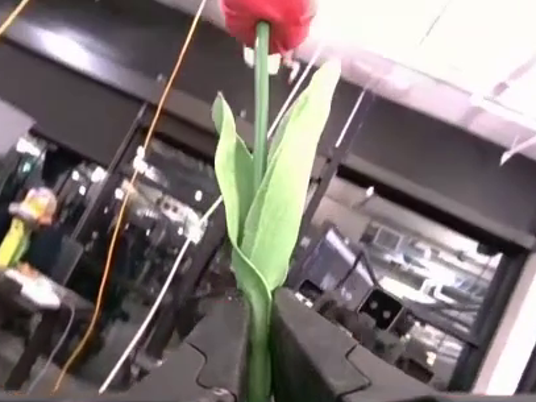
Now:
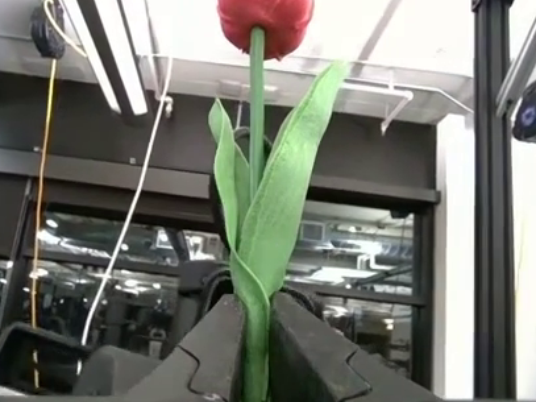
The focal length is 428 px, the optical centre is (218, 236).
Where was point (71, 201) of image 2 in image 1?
[173, 134]
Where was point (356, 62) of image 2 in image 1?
[502, 83]
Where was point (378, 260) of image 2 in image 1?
[445, 290]
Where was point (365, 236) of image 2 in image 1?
[440, 262]
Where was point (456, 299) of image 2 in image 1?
[514, 353]
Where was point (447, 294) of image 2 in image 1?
[506, 344]
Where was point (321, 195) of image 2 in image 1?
[411, 205]
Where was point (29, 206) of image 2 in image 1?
[138, 128]
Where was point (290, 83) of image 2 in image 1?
[425, 86]
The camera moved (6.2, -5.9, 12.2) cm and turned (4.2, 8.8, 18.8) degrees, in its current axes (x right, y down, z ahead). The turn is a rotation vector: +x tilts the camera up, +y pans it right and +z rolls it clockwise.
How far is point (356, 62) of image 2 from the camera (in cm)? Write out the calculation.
Match in image 1: (502, 83)
Lens distortion: small
With the camera's turn undone = (502, 83) rotated by (-4.2, -8.8, -18.8) degrees = (359, 62)
Disparity in x = 359 − 356 = 3 px, too small to triangulate
Depth ≈ 289.8 cm
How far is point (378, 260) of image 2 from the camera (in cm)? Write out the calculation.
Match in image 1: (445, 290)
Lens distortion: small
With the camera's turn undone = (445, 290) rotated by (-4.2, -8.8, -18.8) degrees = (378, 255)
Disparity in y = 255 − 260 = -5 px, too small to triangulate
Depth ≈ 350.6 cm
